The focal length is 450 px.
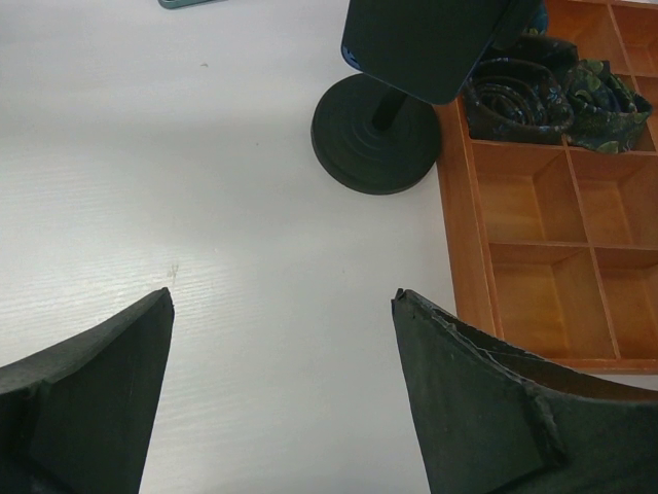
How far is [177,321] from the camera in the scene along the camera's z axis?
0.315 m

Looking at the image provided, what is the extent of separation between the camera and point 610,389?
0.072m

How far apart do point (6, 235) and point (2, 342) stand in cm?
8.1

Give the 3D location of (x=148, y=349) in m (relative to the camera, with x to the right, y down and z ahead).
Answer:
(-0.050, 0.028, 0.118)

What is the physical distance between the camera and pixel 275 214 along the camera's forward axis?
0.359 m

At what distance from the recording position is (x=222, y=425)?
29.7 cm

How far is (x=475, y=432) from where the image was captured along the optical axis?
0.288 feet

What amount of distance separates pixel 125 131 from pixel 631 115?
15.81 inches

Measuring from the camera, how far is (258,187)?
1.194 feet

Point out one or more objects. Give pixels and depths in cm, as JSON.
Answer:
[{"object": "wooden compartment tray", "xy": [471, 258], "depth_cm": 34.1}]

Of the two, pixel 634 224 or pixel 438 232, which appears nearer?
pixel 438 232

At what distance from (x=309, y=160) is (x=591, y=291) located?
238 mm

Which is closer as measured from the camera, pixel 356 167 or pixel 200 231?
pixel 200 231

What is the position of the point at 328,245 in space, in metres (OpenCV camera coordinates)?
(-0.002, -0.001, 0.359)

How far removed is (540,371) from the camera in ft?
0.274

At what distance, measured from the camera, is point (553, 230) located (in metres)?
0.386

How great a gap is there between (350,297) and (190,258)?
0.414 feet

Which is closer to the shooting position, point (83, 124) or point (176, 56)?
point (83, 124)
